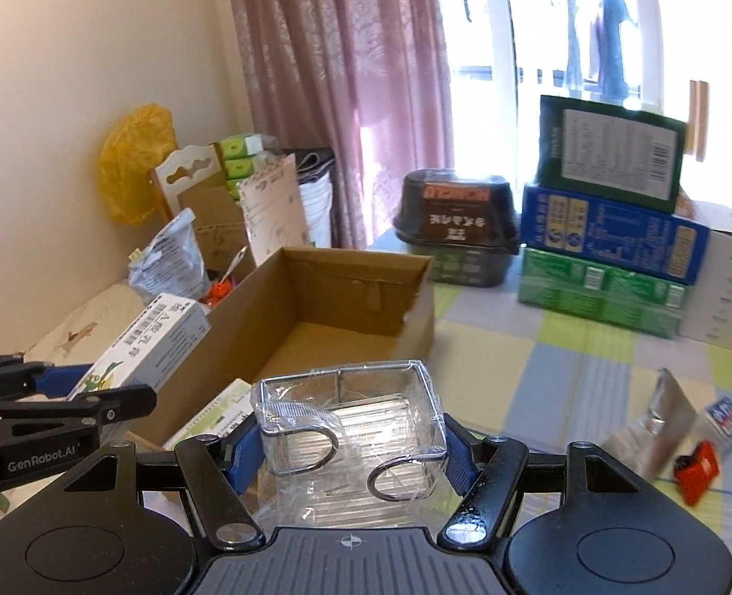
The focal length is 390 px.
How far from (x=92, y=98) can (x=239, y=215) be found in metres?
0.901

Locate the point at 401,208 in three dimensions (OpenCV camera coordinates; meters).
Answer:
(0.056, -0.141, 0.606)

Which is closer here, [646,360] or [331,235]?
[646,360]

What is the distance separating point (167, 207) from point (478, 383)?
1.264 m

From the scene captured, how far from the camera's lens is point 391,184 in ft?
5.539

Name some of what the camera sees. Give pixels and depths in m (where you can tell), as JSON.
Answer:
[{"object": "crumpled silver foil pouch", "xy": [661, 410], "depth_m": 0.301}, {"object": "small white-and-blue packet", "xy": [726, 417]}]

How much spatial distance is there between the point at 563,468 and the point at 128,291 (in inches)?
64.04

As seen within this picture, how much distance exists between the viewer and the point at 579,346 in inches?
18.91

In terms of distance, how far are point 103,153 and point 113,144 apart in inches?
2.44

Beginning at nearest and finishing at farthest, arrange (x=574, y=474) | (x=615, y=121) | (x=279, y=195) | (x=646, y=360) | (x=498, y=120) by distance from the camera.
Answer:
(x=574, y=474) < (x=615, y=121) < (x=646, y=360) < (x=279, y=195) < (x=498, y=120)

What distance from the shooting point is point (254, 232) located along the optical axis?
1.208 metres

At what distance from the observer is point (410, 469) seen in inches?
4.60

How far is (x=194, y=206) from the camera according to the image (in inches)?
46.03

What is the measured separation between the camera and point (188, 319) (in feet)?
0.700

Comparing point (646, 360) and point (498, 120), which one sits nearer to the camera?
point (646, 360)

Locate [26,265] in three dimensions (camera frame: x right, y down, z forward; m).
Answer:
(-1.274, -0.154, 1.063)

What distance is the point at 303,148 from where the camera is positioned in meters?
1.815

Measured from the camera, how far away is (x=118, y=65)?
3.907 ft
